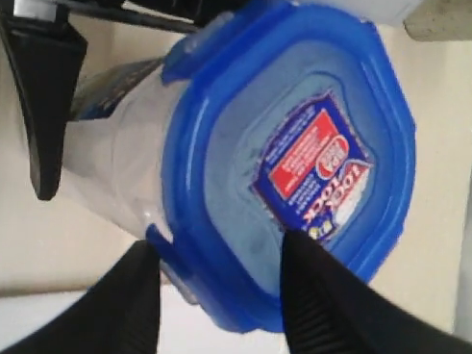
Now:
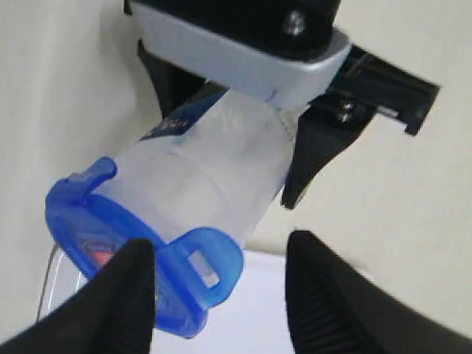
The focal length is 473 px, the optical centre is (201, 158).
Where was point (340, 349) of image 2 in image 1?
on the gripper
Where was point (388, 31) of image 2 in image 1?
hidden
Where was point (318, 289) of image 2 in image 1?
on the gripper
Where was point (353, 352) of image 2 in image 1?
on the gripper
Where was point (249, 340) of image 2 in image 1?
out of view
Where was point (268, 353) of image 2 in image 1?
out of view
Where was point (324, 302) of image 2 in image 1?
on the gripper
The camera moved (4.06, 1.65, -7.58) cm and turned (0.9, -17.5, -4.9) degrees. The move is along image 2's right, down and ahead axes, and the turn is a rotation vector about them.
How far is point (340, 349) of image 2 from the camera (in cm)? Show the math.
Same point in image 1: it moves with the camera, so can't triangulate
Depth ≈ 7.8 cm
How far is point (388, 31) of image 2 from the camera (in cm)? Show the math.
Same point in image 1: hidden, so can't triangulate
Depth ≈ 38.9 cm
